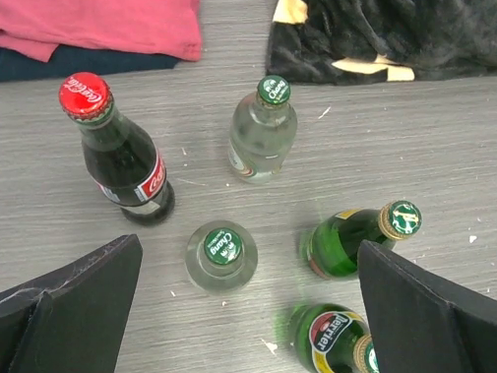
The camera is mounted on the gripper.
**Can the hand, opened 6 cm, get around the red cap? Return JSON.**
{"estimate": true}

**Determine whether the beverage bottle seen at 123,160 or the red cap is closer to the camera. Return JSON.**
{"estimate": "red cap"}

